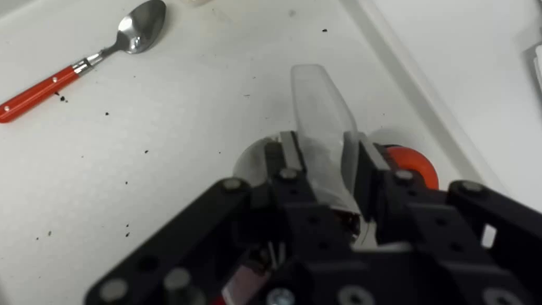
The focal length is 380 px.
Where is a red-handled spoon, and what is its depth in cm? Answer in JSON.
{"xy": [82, 65], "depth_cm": 37.3}
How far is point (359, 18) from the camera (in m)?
0.385
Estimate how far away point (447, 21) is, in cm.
40.5
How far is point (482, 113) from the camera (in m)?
0.385
